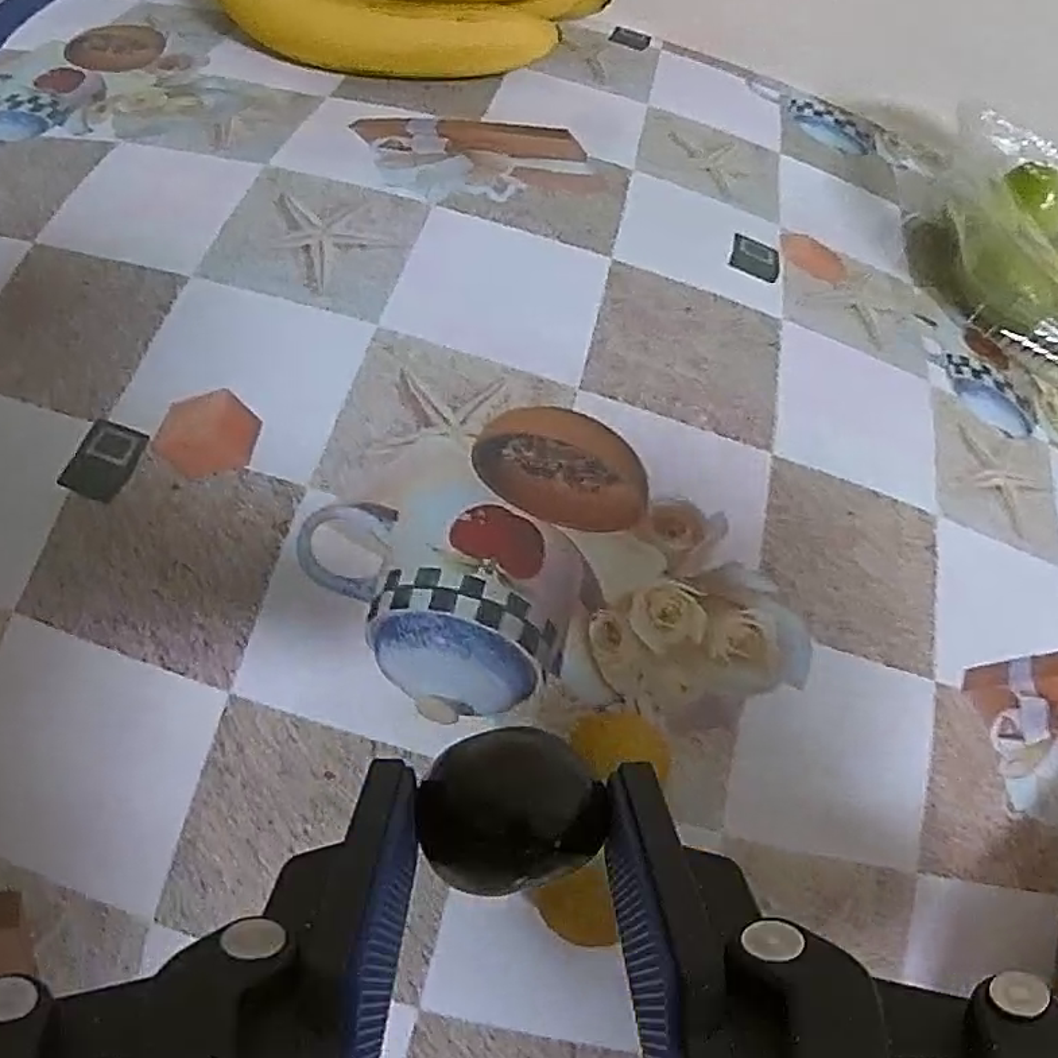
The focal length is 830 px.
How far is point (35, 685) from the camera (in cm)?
19.0
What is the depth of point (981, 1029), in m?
0.058
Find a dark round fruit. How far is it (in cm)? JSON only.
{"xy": [512, 810], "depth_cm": 10.6}
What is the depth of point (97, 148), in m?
0.271
